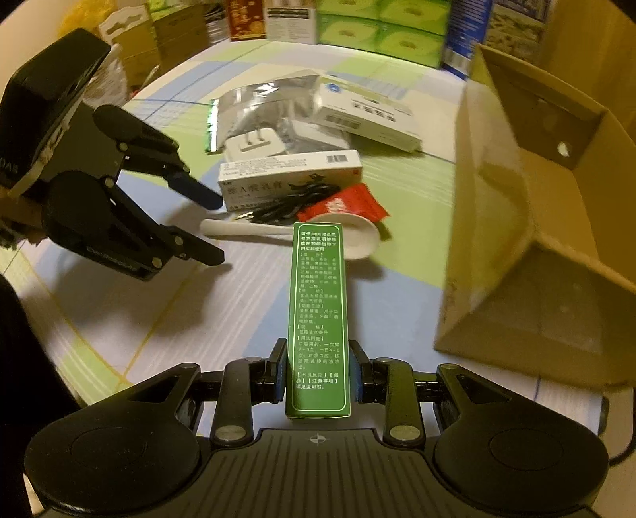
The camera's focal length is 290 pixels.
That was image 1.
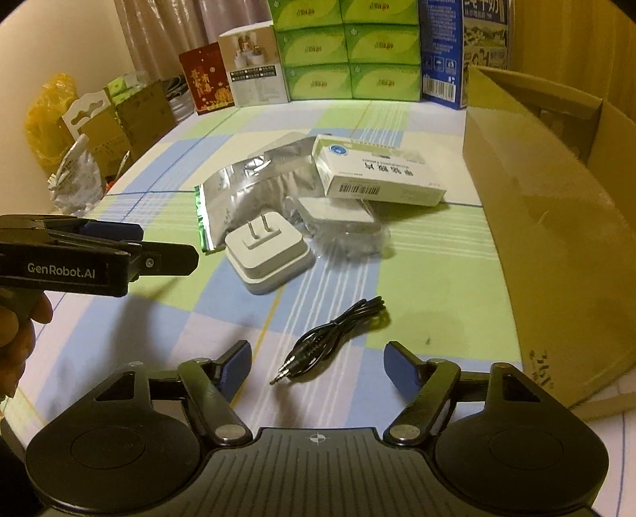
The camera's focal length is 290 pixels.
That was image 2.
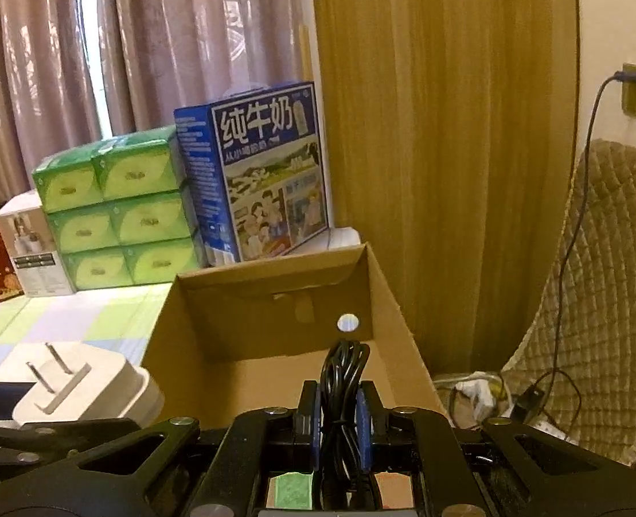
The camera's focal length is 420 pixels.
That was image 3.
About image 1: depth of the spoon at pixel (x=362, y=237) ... 8 inches
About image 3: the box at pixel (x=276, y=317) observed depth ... 19 inches
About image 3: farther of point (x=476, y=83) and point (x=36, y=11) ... point (x=36, y=11)
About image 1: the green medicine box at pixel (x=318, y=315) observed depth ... 5 inches
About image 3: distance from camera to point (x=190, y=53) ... 54 inches
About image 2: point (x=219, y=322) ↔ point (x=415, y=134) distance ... 14 inches
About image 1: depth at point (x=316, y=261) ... 6 inches
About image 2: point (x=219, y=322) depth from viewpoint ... 9 inches
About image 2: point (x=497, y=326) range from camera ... 7 inches
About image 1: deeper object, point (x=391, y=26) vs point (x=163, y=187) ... point (x=391, y=26)
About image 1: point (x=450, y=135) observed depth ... 13 inches
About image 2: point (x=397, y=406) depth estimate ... 7 inches
